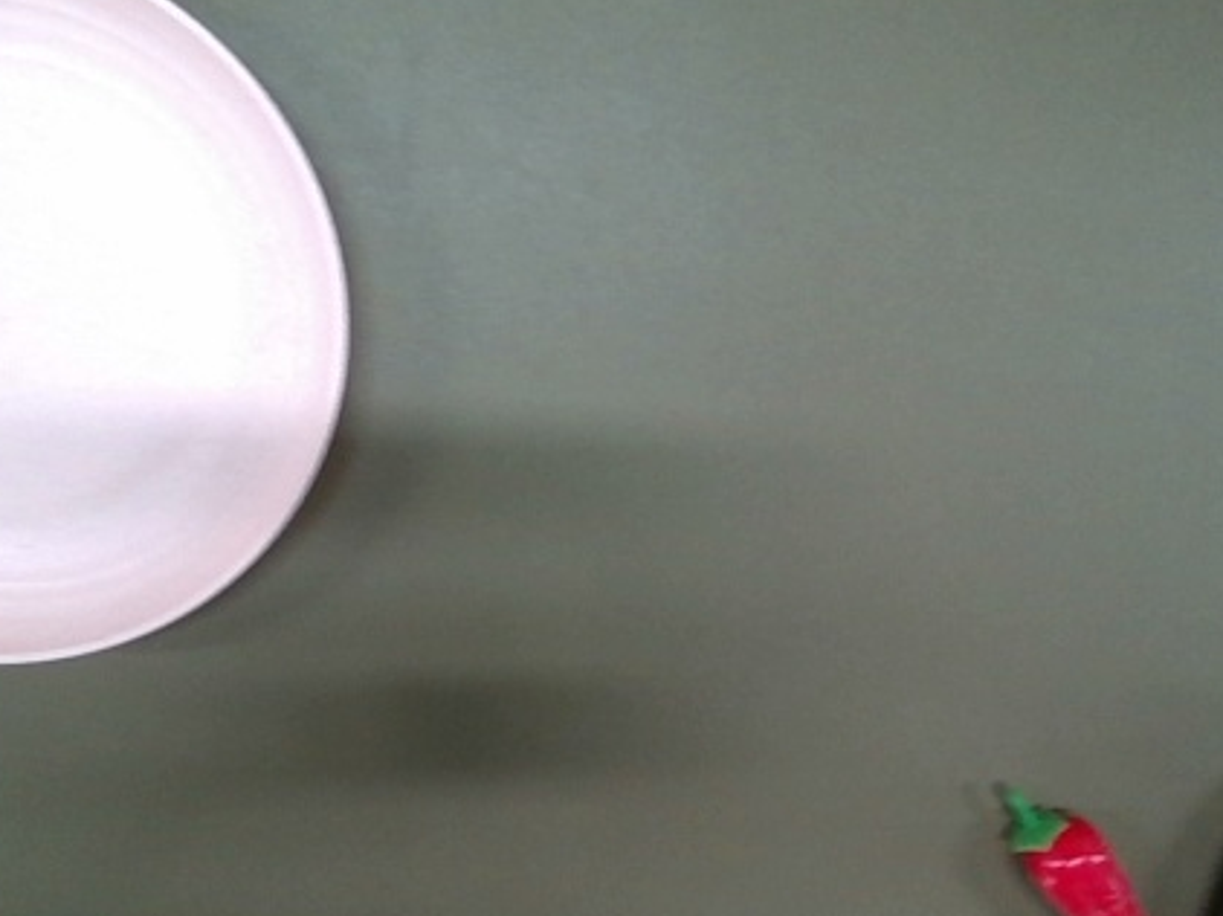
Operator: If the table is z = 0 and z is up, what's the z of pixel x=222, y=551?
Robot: 0.7 in
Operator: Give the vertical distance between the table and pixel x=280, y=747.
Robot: 0.0 in
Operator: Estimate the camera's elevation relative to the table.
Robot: 13.8 in
